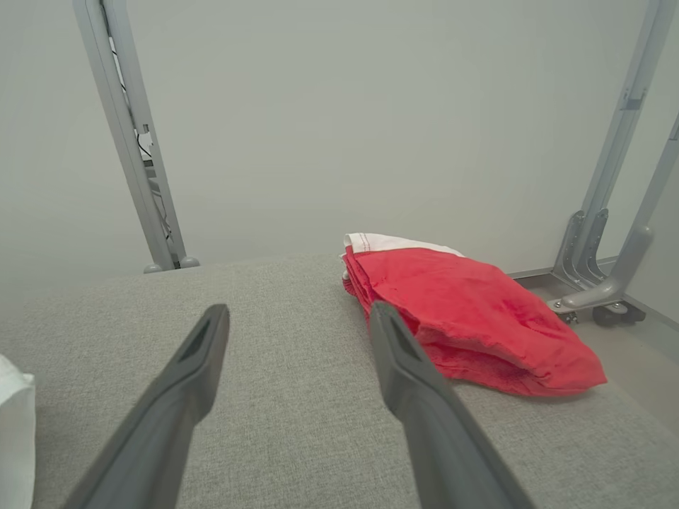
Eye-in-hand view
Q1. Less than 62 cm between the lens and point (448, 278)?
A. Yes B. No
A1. A. Yes

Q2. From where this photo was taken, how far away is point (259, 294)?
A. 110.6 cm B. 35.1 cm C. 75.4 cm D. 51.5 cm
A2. B. 35.1 cm

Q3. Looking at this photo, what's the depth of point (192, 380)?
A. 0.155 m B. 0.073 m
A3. B. 0.073 m

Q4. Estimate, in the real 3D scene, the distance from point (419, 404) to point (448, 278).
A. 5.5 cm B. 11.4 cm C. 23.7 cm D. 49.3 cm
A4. C. 23.7 cm

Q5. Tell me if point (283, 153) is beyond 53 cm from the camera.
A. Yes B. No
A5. A. Yes

